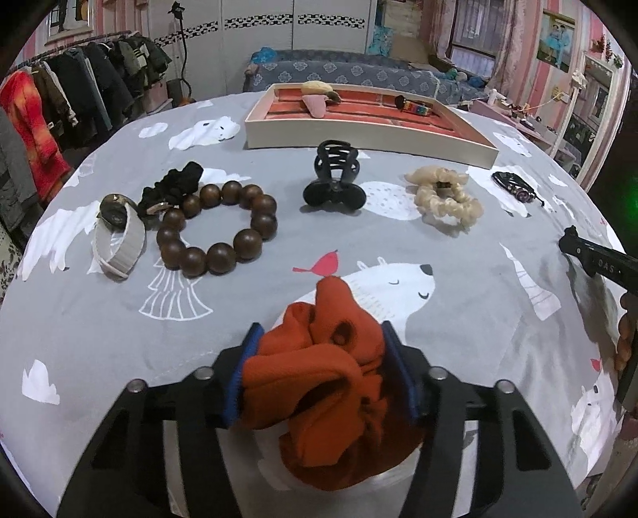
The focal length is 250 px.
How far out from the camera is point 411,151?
260 mm

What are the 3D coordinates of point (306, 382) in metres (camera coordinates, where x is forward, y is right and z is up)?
(0.072, -0.004, -0.039)

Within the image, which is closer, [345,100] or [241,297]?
[241,297]

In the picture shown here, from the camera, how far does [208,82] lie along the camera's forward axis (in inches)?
95.28

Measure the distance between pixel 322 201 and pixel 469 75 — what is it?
3.34m

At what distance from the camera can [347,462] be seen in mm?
73

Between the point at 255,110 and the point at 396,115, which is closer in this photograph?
the point at 255,110

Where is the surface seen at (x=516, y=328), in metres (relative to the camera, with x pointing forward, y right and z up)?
(0.125, 0.137, -0.047)

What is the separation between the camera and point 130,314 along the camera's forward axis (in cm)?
12.5

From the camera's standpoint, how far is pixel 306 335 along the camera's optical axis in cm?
9.3

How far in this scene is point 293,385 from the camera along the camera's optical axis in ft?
0.24

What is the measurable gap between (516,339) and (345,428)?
132mm

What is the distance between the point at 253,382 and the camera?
7.4 centimetres

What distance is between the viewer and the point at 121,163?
24.8 cm

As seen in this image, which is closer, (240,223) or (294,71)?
(240,223)

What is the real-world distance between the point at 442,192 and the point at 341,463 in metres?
0.22

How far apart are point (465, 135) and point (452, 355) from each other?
369mm

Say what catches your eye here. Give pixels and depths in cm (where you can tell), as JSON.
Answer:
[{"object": "wooden bead bracelet", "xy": [217, 231]}, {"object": "pale clip", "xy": [315, 90], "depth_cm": 34.0}, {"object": "cream jewelry tray", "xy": [359, 138], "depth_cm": 24.9}, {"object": "orange scrunchie", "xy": [323, 379], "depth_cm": 7.2}]
